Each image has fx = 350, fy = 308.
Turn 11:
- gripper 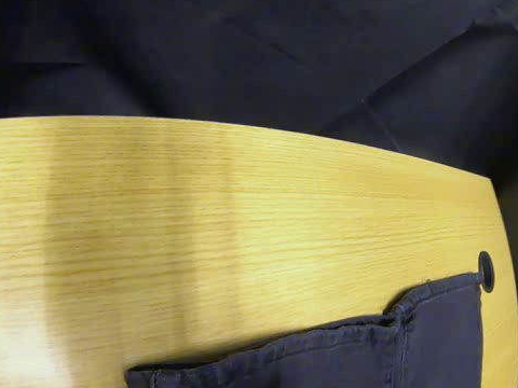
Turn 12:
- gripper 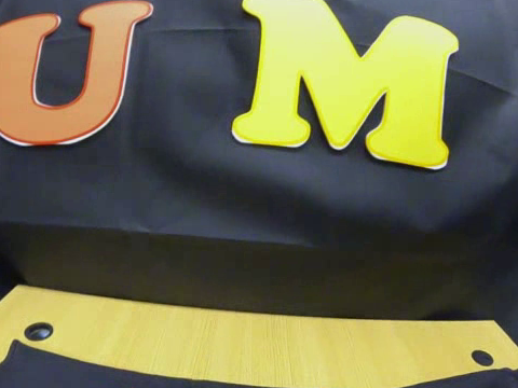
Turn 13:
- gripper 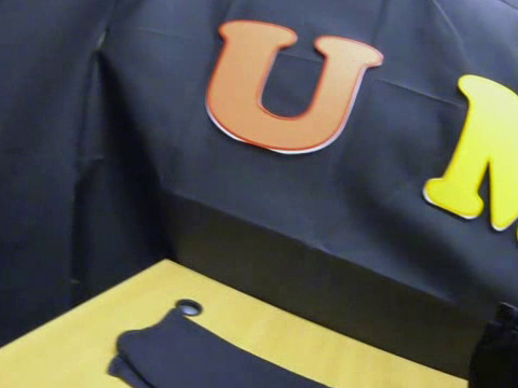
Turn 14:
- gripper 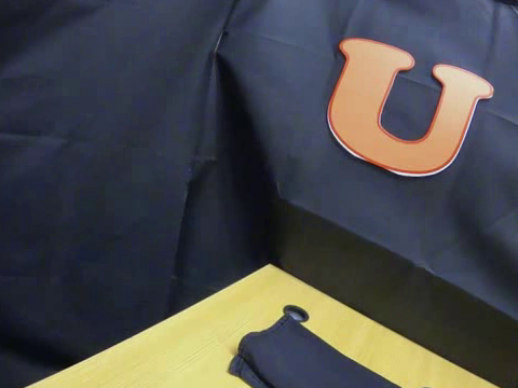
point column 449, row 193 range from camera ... 0.57 m
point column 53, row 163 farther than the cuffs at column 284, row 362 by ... 0.17 m
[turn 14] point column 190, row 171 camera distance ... 0.78 m
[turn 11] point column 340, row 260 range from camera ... 0.21 m
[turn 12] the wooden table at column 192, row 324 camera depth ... 0.54 m
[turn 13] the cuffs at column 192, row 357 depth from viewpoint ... 0.43 m
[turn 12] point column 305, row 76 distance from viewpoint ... 0.49 m
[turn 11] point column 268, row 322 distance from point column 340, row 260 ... 0.07 m
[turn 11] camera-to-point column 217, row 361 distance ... 0.14 m
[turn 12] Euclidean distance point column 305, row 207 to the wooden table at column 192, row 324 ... 0.29 m
